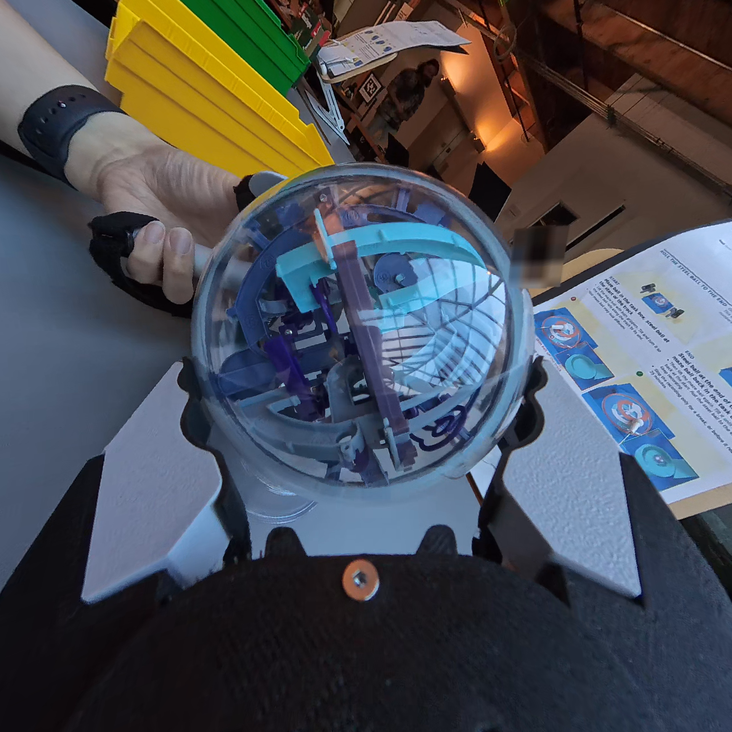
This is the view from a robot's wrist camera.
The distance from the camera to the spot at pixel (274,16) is 67.9 cm.
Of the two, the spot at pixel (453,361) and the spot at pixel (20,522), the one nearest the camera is the spot at pixel (453,361).
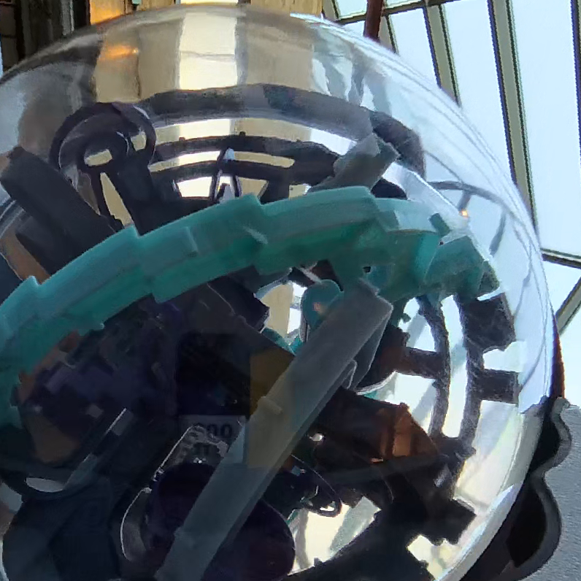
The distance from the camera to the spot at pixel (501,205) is 12.2 cm.
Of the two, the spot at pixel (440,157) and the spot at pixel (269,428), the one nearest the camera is the spot at pixel (269,428).
